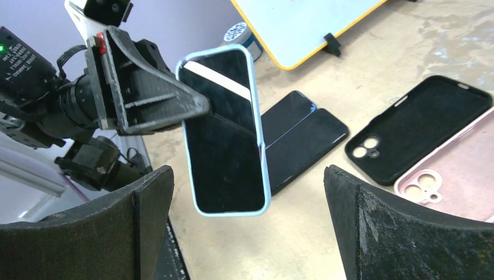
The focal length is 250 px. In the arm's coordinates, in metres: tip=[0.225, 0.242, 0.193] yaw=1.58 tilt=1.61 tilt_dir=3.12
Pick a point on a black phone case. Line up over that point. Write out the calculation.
Black phone case: at (443, 104)
Going straight down, the gripper lands at: (341, 255)
Gap right in the picture: about 0.155 m
Gap up in the picture: about 0.139 m
Picture right, in the arm's axes = (cos(yaw), sin(yaw)) = (cos(1.58), sin(1.58)) = (-0.009, 1.000)
Picture up, in the arm's axes = (-sin(yaw), cos(yaw)) = (-1.000, -0.009)
Move = gap right * picture right + gap up * picture up = 0.155 * (-0.009, 1.000) + 0.139 * (-1.000, -0.009) = (-0.140, 0.154) m
Target = tip + move = (0.225, 0.242) + (-0.140, 0.154) = (0.085, 0.396) m
Distance to move = sqrt((-0.140)^2 + 0.154^2) = 0.208 m
Lined up already (within 0.02 m)? 0.208 >= 0.02, so no
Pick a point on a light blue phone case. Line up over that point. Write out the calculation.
Light blue phone case: at (233, 46)
Going straight down, the gripper lands at: (341, 255)
Gap right in the picture: about -0.003 m
Gap up in the picture: about 0.117 m
Picture right, in the arm's axes = (cos(yaw), sin(yaw)) = (cos(1.58), sin(1.58)) = (-0.009, 1.000)
Picture up, in the arm's axes = (-sin(yaw), cos(yaw)) = (-1.000, -0.009)
Move = gap right * picture right + gap up * picture up = -0.003 * (-0.009, 1.000) + 0.117 * (-1.000, -0.009) = (-0.117, -0.004) m
Target = tip + move = (0.225, 0.242) + (-0.117, -0.004) = (0.108, 0.238) m
Distance to move = sqrt((-0.117)^2 + (-0.004)^2) = 0.117 m
Lined up already (within 0.02 m)? 0.117 >= 0.02, so no
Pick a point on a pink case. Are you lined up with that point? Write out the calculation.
Pink case: at (447, 183)
Going straight down, the gripper lands at: (341, 255)
Gap right in the picture: about 0.118 m
Gap up in the picture: about 0.048 m
Picture right, in the arm's axes = (cos(yaw), sin(yaw)) = (cos(1.58), sin(1.58)) = (-0.009, 1.000)
Picture up, in the arm's axes = (-sin(yaw), cos(yaw)) = (-1.000, -0.009)
Move = gap right * picture right + gap up * picture up = 0.118 * (-0.009, 1.000) + 0.048 * (-1.000, -0.009) = (-0.049, 0.118) m
Target = tip + move = (0.225, 0.242) + (-0.049, 0.118) = (0.176, 0.360) m
Distance to move = sqrt((-0.049)^2 + 0.118^2) = 0.128 m
Lined up (within 0.02 m)? 0.128 >= 0.02, so no
